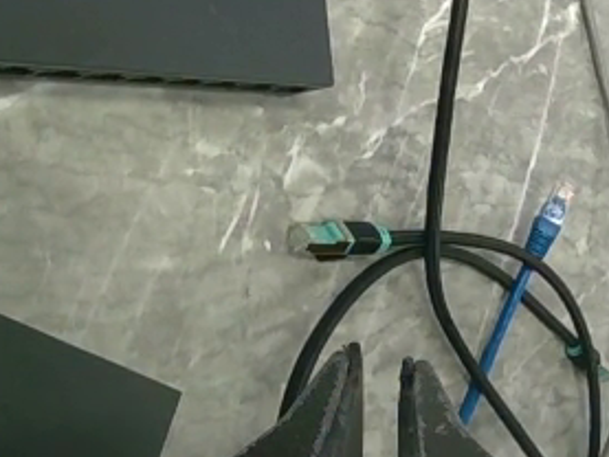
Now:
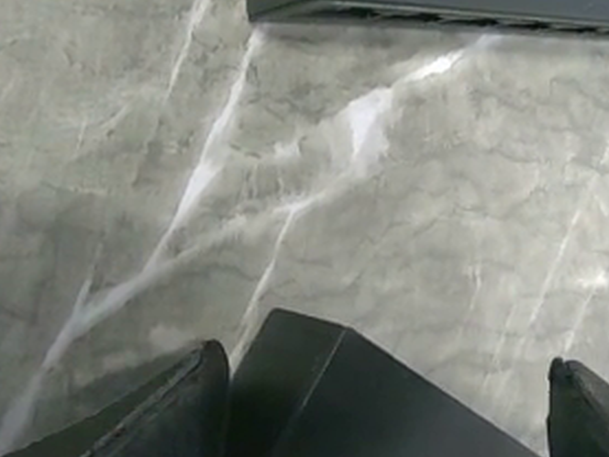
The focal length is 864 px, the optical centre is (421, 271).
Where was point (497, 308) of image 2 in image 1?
[69, 282]
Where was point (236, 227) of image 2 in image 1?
out of view
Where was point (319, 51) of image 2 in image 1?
out of view
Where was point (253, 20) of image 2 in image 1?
out of view
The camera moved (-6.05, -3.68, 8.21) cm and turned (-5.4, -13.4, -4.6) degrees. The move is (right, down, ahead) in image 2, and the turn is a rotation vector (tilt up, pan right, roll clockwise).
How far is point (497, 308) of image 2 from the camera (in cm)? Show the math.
In image 1: (69, 282)
Lens distortion: small
Without the rotation = (69, 282) rotated by (5.4, 13.4, 4.6) degrees = (290, 183)
Disparity in x = 290 − 497 = -207 px
Pixels from centre = 290 − 421 = -131 px
Depth = (focal length × move right − pixels from centre × move ahead) ÷ disparity = (864 × (-6.05) − (-131) × 8.21) ÷ (-207) = (-5227.2 − (-1075.51)) ÷ (-207) = -4151.69 ÷ (-207) = 20.1 cm
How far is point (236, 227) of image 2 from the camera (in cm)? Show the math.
In image 1: out of view, so can't triangulate
Depth by eye ≈ 15.5 cm
